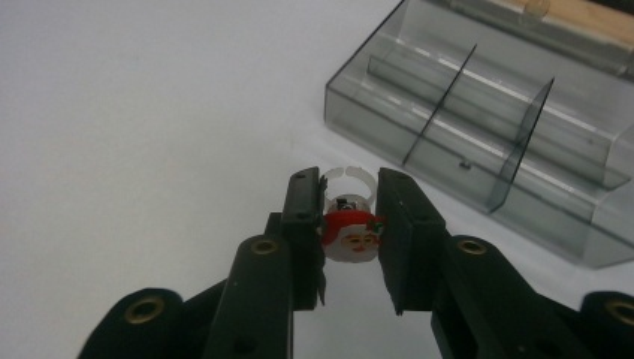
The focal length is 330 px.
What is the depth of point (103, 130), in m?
0.225
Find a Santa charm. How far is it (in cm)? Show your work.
Position in the image: (350, 234)
Endpoints: (326, 213), (373, 215)
Span in pixels = sqrt((373 - 326)^2 + (215 - 213)^2) = 47 px
Actual span ≈ 1.3 cm
Depth = focal length * actual span / span in pixels = 330 * 1.3 / 47 = 9.1 cm
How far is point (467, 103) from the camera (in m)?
0.245
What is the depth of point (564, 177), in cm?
21.5
